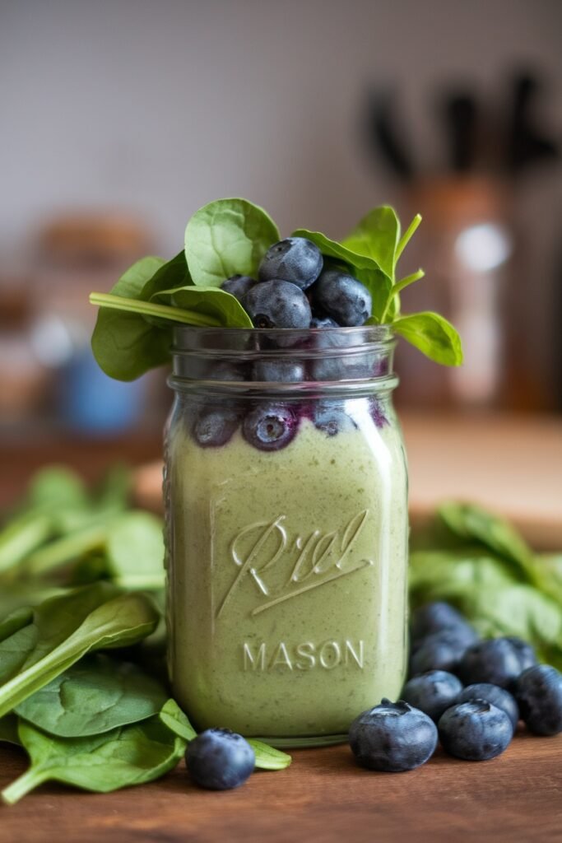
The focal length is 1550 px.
Prompt: I'm about to grab the blueberry at <392, 738>. How wide is it? Tell me briefly.
Response: That'd be about 26 mm.

Prompt: Give the true size of the glass jar at <285, 531> along its longest axis. Tell me briefly.
Response: Somewhere around 126 mm.

Prompt: How long is the glass jar neck from one end to the other? Tell me briefly.
Response: Roughly 67 mm.

Prompt: i need the depth for the blueberry at <392, 738>
Tell me briefly.
Response: It's about 461 mm away.

Prompt: For a two-finger grasp, how wide is the glass jar at <285, 531>? Tell me briefly.
Response: Just about 74 mm.

